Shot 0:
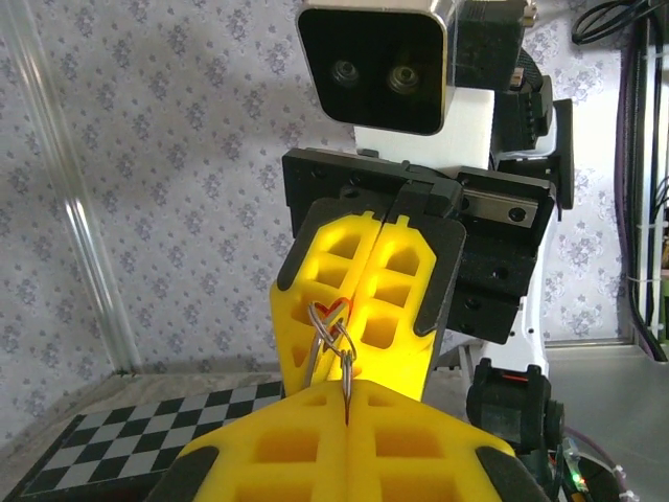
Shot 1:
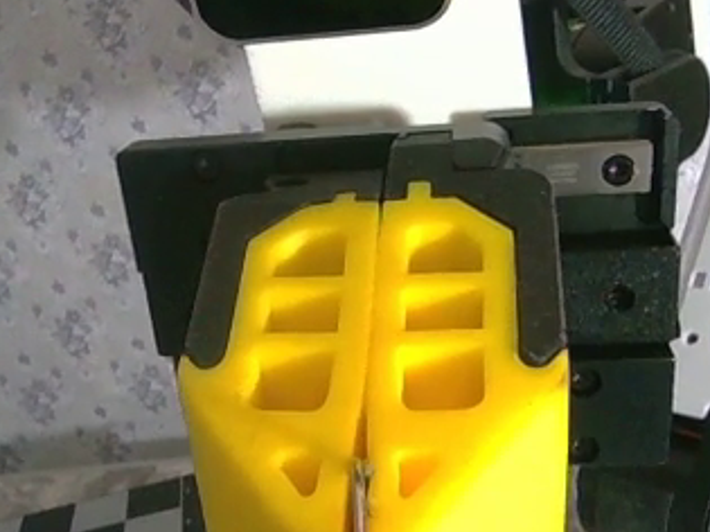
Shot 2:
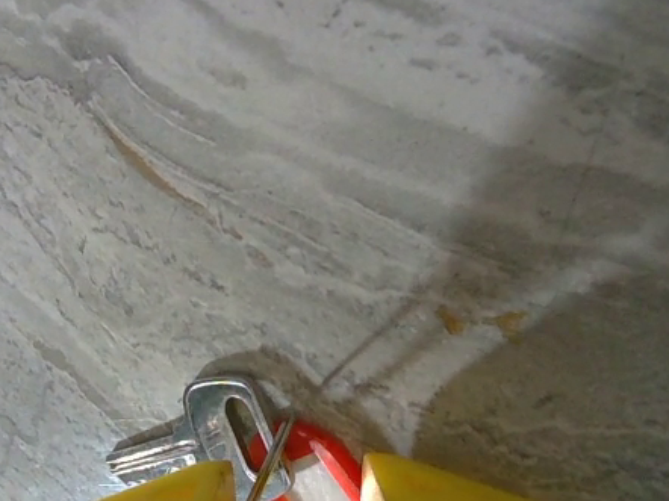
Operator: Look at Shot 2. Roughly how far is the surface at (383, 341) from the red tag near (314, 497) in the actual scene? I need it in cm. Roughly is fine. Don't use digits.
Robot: four centimetres
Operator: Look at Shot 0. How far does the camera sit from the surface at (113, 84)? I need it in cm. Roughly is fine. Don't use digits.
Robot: seventy-six centimetres
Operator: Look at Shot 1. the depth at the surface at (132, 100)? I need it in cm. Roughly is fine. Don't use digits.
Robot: seventy-three centimetres
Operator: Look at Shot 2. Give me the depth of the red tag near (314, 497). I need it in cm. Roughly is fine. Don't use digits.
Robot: ten centimetres
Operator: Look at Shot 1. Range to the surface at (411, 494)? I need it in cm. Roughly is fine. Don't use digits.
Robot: ten centimetres
